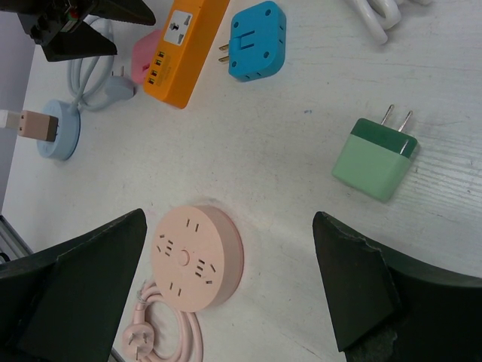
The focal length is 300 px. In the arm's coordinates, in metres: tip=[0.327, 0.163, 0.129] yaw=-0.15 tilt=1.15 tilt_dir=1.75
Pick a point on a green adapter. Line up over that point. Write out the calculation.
Green adapter: pixel (373, 162)
Where the gripper would land: (315, 223)
Error right in the image ~ 0.053 m
Error up in the image ~ 0.038 m
Image right, in the arm's axes = (cos(yaw), sin(yaw)) = (cos(-0.15), sin(-0.15)) = (0.989, -0.149)
Image up, in the arm's axes = (-sin(yaw), cos(yaw)) = (0.149, 0.989)
Move = error right * image right + error up * image up = 0.053 * (0.989, -0.149) + 0.038 * (0.149, 0.989) = (0.058, 0.030) m
New position = tip + move = (0.327, 0.163) + (0.058, 0.030) = (0.385, 0.193) m
Length of the move = sqrt(0.058**2 + 0.030**2) = 0.065 m
Lined up before the move (within 0.02 m)? 0.065 >= 0.02, so no
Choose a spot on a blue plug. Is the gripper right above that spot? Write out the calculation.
Blue plug: pixel (258, 26)
Where the gripper would land: (315, 223)
Error right in the image ~ -0.038 m
Error up in the image ~ 0.178 m
Image right, in the arm's axes = (cos(yaw), sin(yaw)) = (cos(-0.15), sin(-0.15)) = (0.989, -0.149)
Image up, in the arm's axes = (-sin(yaw), cos(yaw)) = (0.149, 0.989)
Move = error right * image right + error up * image up = -0.038 * (0.989, -0.149) + 0.178 * (0.149, 0.989) = (-0.011, 0.182) m
New position = tip + move = (0.327, 0.163) + (-0.011, 0.182) = (0.316, 0.345) m
Length of the move = sqrt((-0.011)**2 + 0.182**2) = 0.182 m
Lined up (within 0.02 m)? 0.182 >= 0.02, so no
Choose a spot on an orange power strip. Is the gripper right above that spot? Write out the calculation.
Orange power strip: pixel (191, 26)
Where the gripper would land: (315, 223)
Error right in the image ~ -0.108 m
Error up in the image ~ 0.199 m
Image right, in the arm's axes = (cos(yaw), sin(yaw)) = (cos(-0.15), sin(-0.15)) = (0.989, -0.149)
Image up, in the arm's axes = (-sin(yaw), cos(yaw)) = (0.149, 0.989)
Move = error right * image right + error up * image up = -0.108 * (0.989, -0.149) + 0.199 * (0.149, 0.989) = (-0.077, 0.213) m
New position = tip + move = (0.327, 0.163) + (-0.077, 0.213) = (0.250, 0.376) m
Length of the move = sqrt((-0.077)**2 + 0.213**2) = 0.226 m
Lined up (within 0.02 m)? 0.226 >= 0.02, so no
